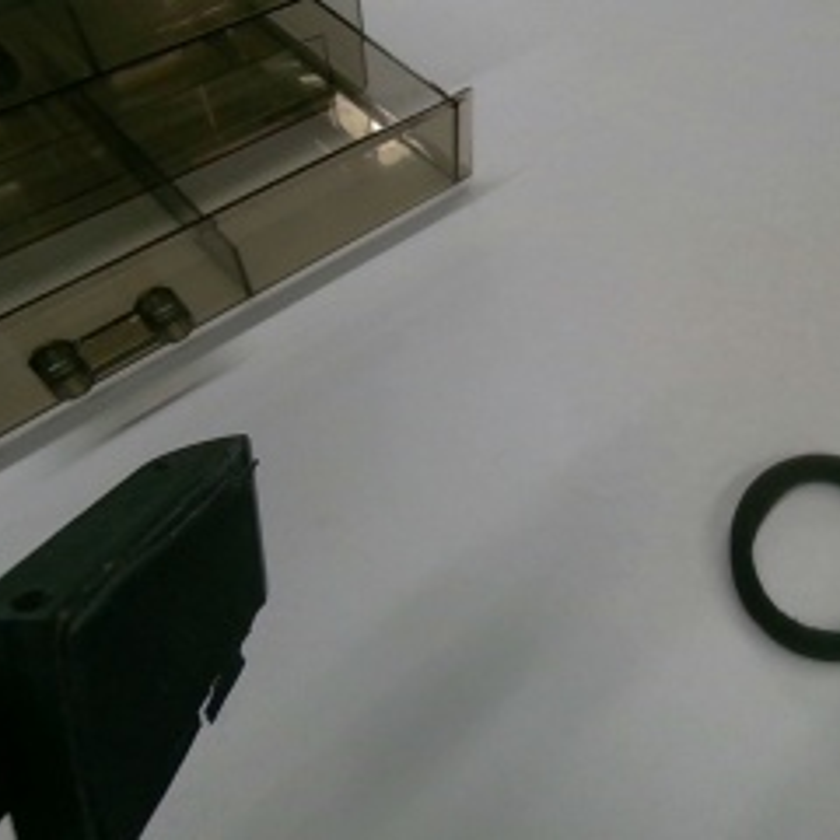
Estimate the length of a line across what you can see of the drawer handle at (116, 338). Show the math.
Real size ≈ 3.3 cm
Opposite edges: (42, 381), (179, 303)
Size in the image = √((179 - 42)² + (381 - 303)²) = 158 px
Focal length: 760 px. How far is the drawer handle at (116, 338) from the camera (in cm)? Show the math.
Distance from the camera = focal length · real size / size in the image = 760 · 3.3 / 158 = 15.9 cm
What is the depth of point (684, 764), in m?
0.149
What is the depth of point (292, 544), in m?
0.169
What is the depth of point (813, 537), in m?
0.179
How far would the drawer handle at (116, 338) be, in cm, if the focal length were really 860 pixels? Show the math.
Distance from the camera = focal length · real size / size in the image = 860 · 3.3 / 158 = 18.0 cm
